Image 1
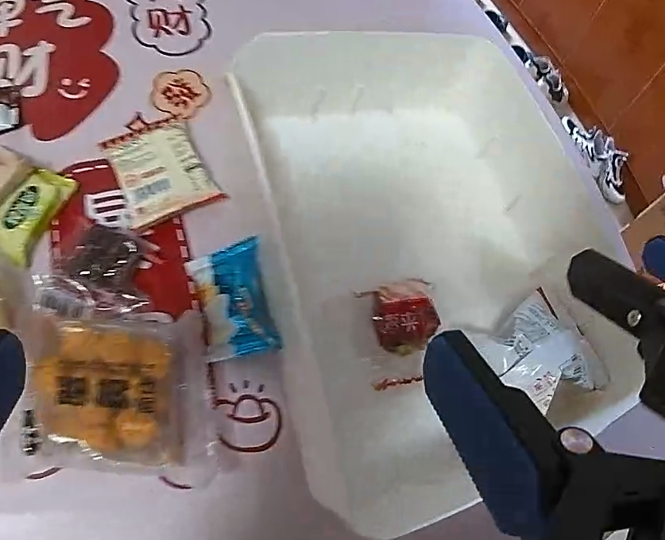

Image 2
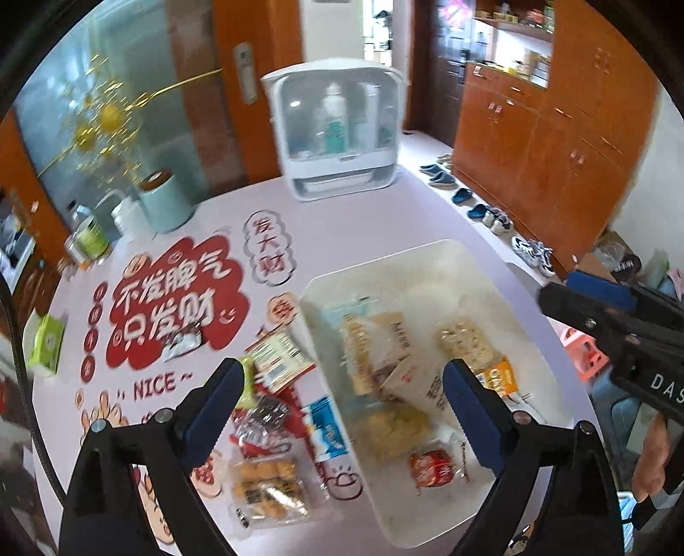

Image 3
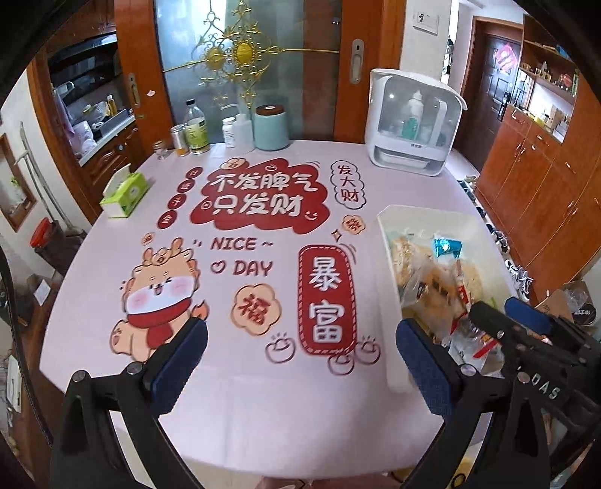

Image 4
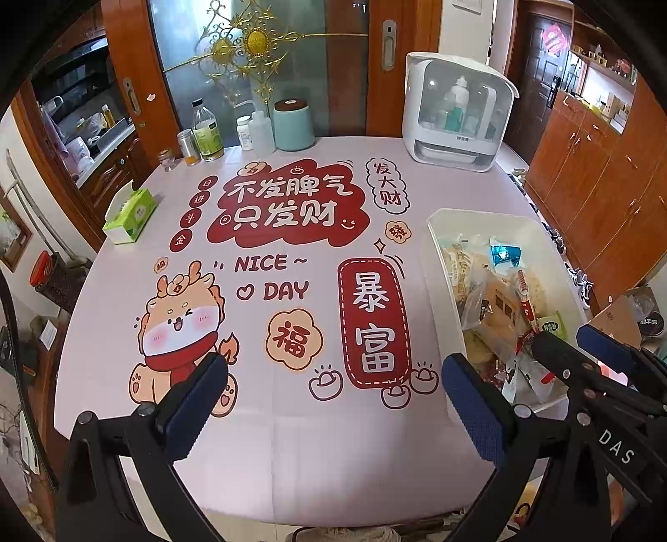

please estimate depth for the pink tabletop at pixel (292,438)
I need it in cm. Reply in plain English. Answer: The camera is 27.3 centimeters from the pink tabletop at pixel (292,438).
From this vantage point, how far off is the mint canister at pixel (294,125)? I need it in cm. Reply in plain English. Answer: 55.8 centimeters.
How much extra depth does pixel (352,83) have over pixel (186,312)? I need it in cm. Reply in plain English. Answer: 19.0 centimeters more distance.
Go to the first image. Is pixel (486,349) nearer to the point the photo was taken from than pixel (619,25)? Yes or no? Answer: yes
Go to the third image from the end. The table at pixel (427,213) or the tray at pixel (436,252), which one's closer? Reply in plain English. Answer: The tray, it seems.
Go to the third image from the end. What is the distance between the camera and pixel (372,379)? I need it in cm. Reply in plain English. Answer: Maybe 29.6 centimeters.
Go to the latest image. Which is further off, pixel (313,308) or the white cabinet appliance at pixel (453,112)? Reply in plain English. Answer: I think the white cabinet appliance at pixel (453,112).
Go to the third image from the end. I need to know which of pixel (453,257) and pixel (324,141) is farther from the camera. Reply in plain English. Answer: Pixel (324,141), I'd say.
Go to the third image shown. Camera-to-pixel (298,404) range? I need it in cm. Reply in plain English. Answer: Maybe 26.9 centimeters.
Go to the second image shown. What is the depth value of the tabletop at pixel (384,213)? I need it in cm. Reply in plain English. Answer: 52.0 centimeters, roughly.
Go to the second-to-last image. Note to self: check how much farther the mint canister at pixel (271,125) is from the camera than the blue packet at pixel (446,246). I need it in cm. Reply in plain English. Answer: Estimated 19.1 centimeters.
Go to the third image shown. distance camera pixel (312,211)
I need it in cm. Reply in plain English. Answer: Roughly 49.6 centimeters from the viewpoint.
